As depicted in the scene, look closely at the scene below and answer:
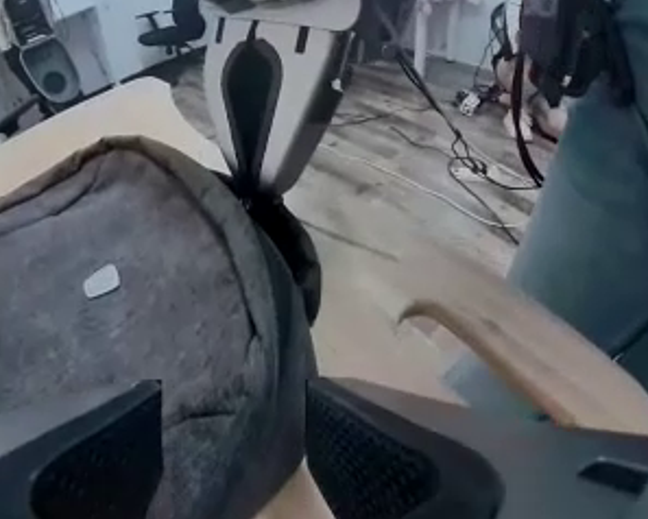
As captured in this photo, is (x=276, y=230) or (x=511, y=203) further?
(x=511, y=203)

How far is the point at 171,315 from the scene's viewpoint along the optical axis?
0.491ft

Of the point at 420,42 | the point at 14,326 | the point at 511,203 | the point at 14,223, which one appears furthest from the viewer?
the point at 420,42

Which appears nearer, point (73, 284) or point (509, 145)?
point (73, 284)

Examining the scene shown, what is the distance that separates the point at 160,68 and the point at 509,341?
3.403 m

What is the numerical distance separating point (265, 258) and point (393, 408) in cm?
8.8

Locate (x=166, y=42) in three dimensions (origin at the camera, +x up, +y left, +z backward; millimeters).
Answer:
(1936, 1302, -2303)

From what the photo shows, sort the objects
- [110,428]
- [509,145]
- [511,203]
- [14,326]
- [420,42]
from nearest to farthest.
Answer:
[110,428] → [14,326] → [511,203] → [509,145] → [420,42]

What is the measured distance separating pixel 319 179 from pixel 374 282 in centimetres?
136.9

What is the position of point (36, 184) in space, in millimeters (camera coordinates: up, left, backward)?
(62, 247, -211)

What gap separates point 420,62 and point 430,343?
2.503m

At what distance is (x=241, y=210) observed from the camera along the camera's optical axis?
159 millimetres

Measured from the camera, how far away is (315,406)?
0.302 ft

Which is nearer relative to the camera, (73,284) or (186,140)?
(73,284)

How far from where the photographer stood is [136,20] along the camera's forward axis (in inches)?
84.18

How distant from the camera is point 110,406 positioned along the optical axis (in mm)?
66

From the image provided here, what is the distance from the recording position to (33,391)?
0.119 metres

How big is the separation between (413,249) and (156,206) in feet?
0.561

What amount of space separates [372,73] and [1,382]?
8.674ft

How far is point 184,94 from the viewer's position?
2390 millimetres

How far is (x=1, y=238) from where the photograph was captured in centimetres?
17.9

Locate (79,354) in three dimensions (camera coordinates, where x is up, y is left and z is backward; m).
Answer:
(-0.052, 0.119, -0.135)

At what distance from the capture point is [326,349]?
177mm
